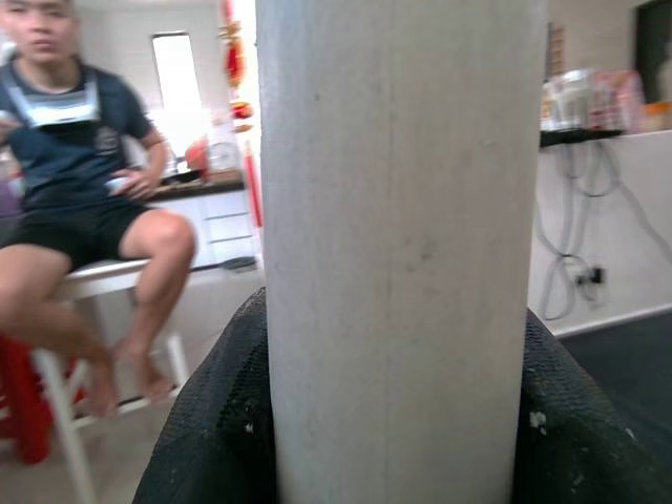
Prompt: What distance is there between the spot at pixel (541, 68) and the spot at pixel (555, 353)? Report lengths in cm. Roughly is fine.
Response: approximately 4 cm

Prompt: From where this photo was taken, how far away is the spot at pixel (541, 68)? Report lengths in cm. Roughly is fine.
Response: approximately 6 cm

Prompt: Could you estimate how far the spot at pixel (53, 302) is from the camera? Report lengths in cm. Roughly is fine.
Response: approximately 99 cm

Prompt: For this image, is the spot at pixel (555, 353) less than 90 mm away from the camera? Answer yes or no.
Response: yes

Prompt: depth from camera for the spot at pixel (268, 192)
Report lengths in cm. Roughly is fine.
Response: approximately 6 cm

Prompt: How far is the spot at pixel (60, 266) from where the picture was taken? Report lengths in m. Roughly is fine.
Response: approximately 1.02 m

